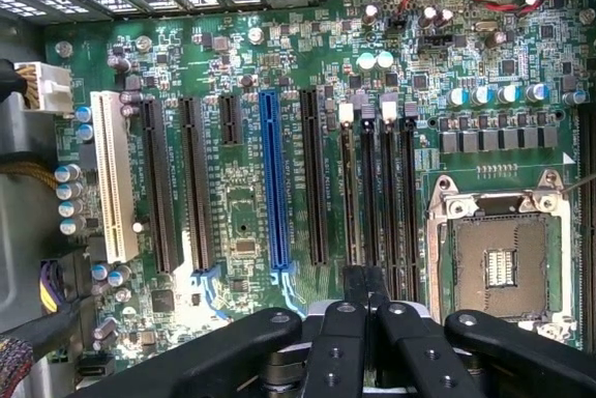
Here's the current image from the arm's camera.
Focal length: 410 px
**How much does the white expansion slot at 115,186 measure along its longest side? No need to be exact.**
about 8 cm

